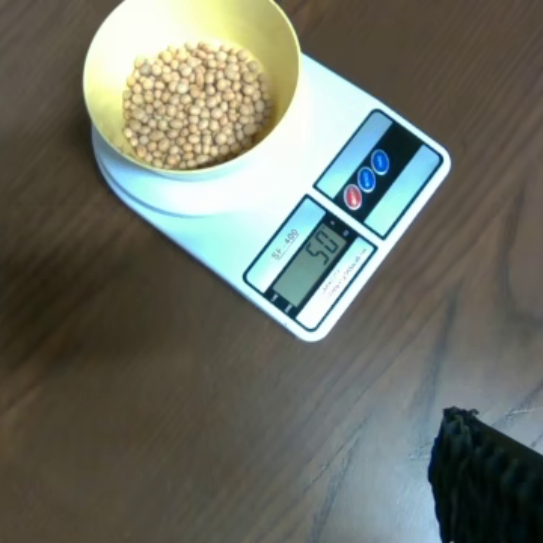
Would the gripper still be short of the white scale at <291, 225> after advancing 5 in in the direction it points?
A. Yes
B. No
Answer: A
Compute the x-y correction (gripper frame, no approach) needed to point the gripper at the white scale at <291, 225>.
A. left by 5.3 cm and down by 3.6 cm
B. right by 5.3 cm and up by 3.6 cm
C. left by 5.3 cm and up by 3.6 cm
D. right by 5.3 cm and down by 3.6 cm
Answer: D
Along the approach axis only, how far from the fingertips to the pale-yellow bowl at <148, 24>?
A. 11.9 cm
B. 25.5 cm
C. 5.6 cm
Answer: B
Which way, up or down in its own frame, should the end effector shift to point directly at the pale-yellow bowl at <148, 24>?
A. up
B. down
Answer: A
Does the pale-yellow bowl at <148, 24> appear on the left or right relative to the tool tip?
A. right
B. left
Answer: B
